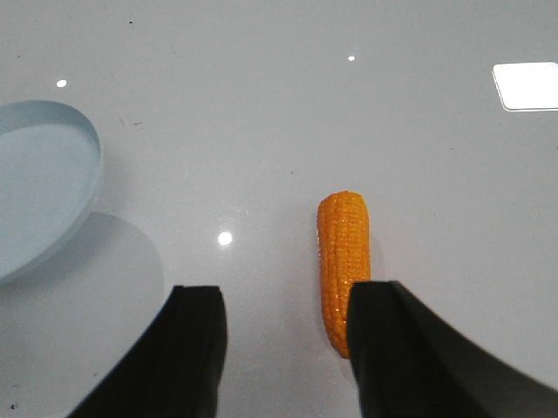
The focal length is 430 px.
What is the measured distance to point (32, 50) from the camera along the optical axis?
61.4cm

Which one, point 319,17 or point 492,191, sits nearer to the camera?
point 492,191

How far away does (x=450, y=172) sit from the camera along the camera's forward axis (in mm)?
417

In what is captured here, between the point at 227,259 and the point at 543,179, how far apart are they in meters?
0.301

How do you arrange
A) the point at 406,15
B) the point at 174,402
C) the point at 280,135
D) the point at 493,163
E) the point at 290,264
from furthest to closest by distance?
the point at 406,15 > the point at 280,135 > the point at 493,163 > the point at 290,264 > the point at 174,402

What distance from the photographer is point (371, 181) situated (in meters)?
0.421

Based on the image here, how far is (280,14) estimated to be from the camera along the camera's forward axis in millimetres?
600

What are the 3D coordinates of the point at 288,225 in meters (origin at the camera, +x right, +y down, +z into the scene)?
(0.011, 0.025, 0.404)

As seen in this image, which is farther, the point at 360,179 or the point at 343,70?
the point at 343,70

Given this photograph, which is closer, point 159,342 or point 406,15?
point 159,342

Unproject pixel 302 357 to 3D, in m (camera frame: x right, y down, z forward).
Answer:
(0.021, 0.123, 0.334)

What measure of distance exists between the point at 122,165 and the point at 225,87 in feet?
0.510

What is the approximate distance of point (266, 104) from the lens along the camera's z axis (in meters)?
0.501

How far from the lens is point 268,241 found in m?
0.396

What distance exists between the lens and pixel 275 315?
35.5cm

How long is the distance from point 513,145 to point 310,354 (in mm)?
285

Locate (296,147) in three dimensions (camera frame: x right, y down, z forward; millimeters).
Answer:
(22, -55, 457)

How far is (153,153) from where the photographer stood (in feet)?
1.558

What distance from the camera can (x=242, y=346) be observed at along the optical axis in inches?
13.55

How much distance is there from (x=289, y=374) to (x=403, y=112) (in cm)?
29.6

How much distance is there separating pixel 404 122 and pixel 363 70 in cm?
9.6

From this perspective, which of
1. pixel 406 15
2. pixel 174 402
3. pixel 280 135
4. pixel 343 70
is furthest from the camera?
pixel 406 15

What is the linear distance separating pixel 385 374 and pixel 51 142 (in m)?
0.424
